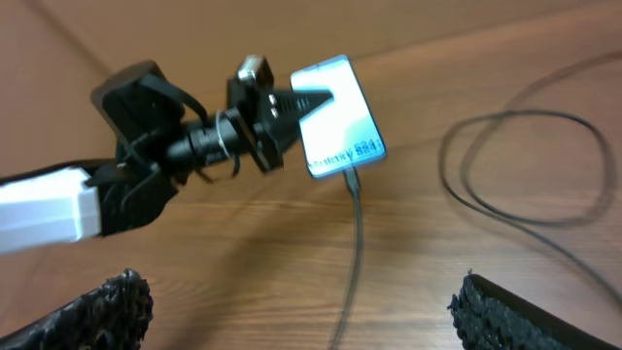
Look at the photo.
What's the camera depth reading for the point at x=330, y=297 in cm? 44.7
depth from camera for the point at x=305, y=302
Give it in cm. 45.9
What's the distance to the point at x=463, y=227 from the camera position in cm? 42.4
What's the spatial distance between the point at x=463, y=227 and the point at x=305, y=302 in cm? 24.5
From the camera's viewpoint, is the point at x=453, y=218 closer in than the point at x=533, y=69? yes
